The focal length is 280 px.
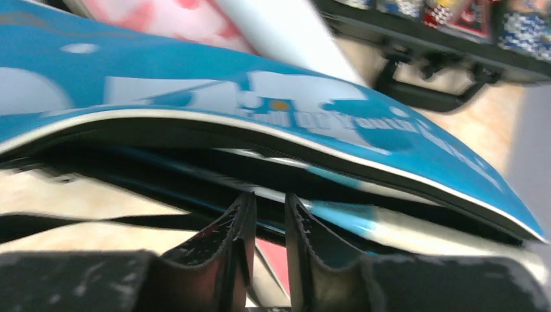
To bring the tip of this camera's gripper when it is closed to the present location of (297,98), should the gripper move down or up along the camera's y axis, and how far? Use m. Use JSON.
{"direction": "up", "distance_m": 0.054}

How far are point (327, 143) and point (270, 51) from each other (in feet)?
0.476

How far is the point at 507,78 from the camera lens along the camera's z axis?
0.350 metres

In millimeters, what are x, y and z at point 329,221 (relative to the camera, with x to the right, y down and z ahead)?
(28, 33, 145)

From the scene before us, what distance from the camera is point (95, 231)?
28.0cm

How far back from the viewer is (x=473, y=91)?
32.9 centimetres

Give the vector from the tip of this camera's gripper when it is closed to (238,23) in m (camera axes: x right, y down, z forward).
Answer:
(-0.028, -0.136, 0.092)

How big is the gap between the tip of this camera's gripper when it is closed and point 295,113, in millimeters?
46

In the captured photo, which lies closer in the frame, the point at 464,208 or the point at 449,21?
the point at 464,208

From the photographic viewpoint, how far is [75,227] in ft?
0.903

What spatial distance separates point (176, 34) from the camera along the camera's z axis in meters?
0.251

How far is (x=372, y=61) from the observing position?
12.73 inches

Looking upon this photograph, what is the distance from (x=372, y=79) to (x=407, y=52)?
0.047m

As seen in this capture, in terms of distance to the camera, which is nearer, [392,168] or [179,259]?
[179,259]

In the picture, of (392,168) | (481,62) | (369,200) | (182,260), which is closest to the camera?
(182,260)

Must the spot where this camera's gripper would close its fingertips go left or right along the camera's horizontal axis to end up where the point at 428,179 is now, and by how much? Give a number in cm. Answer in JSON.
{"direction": "right", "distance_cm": 7.8}

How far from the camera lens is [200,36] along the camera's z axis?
254mm

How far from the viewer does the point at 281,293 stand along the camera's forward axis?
33.8cm

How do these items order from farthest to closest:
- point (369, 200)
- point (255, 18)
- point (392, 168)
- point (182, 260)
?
1. point (255, 18)
2. point (369, 200)
3. point (392, 168)
4. point (182, 260)

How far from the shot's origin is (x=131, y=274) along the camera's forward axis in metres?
0.032

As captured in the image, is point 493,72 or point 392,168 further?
point 493,72

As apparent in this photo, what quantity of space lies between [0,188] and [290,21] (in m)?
0.300

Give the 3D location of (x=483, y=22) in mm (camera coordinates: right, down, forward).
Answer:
(222, -144, 296)

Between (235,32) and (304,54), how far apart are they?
0.244 ft

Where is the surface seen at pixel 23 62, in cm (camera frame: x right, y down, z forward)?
(-12.6, -4.8, 13.9)

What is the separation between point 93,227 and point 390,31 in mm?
350

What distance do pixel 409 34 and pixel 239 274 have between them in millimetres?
289
